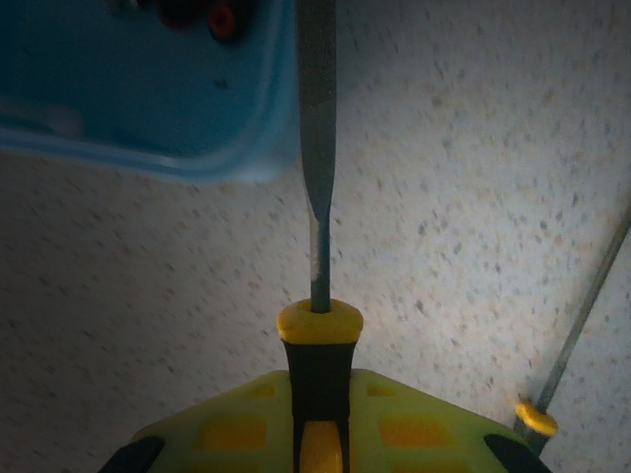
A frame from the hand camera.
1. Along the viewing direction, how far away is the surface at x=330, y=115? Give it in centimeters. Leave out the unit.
7.5
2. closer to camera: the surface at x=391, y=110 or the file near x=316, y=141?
file near x=316, y=141
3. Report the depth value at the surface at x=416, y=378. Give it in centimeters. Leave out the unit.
17.1
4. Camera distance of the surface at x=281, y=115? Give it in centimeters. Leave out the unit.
10.6
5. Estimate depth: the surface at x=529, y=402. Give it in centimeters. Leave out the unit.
16.5
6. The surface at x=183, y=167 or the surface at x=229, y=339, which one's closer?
surface at x=183, y=167
